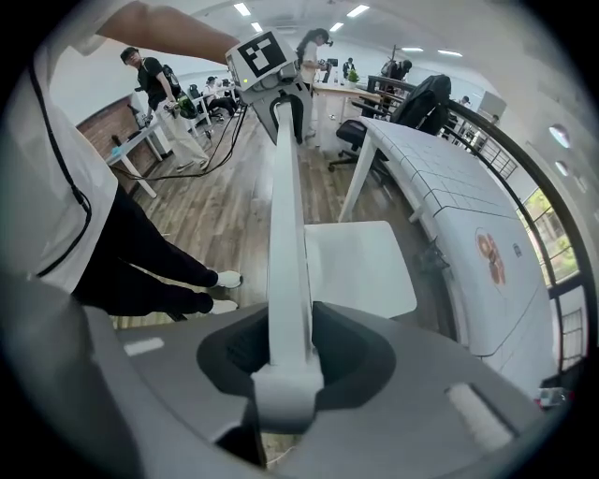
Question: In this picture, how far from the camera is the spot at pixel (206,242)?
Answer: 40.4 inches

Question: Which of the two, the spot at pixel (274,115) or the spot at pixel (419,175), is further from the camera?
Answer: the spot at pixel (419,175)

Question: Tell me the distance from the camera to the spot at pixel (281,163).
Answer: 5.2 inches

